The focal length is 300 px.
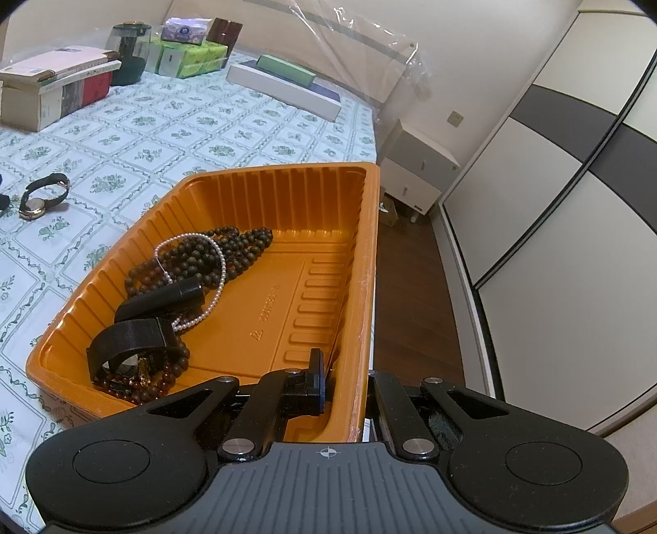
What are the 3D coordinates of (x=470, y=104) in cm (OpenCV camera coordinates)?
(88.6, -111.9, 152.9)

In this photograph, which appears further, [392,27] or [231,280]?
[392,27]

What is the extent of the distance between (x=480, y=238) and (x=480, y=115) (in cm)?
86.0

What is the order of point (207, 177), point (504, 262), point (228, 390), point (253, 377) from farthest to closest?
point (504, 262) > point (207, 177) > point (253, 377) > point (228, 390)

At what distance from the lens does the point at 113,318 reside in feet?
0.620

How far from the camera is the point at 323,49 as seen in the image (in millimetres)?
1355

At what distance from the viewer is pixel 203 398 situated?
79 mm

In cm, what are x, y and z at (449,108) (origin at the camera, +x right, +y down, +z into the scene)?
(74.9, -108.8, 157.7)

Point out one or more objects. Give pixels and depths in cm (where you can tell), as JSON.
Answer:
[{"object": "black band", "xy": [131, 332]}, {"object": "orange tray", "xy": [370, 229], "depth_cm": 17.3}, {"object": "long white box", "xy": [283, 90], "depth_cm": 73.7}, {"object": "thin pearl strand", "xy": [223, 273]}, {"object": "reddish bead string", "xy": [140, 388]}]

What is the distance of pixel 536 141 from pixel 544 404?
4.029ft

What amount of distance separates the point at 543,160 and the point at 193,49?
57.53 inches

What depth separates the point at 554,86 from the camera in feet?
3.513

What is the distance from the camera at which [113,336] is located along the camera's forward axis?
0.507ft

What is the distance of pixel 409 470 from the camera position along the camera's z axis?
0.155 feet

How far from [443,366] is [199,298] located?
114.0 cm

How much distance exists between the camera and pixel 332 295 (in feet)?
0.753

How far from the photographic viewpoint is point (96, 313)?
175mm

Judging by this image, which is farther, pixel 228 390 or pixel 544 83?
pixel 544 83
